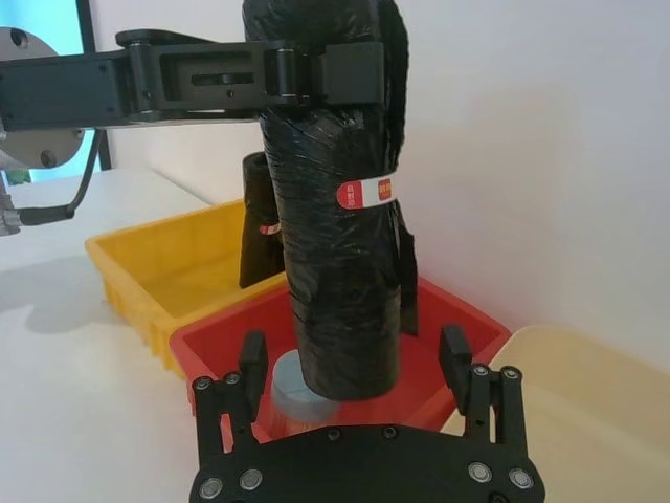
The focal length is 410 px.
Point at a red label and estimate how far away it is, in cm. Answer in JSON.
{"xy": [365, 192], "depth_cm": 14.7}
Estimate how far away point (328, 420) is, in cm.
27.5
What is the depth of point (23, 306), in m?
0.421
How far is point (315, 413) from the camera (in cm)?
26.5
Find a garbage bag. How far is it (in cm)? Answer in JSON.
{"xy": [335, 284], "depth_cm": 16.0}
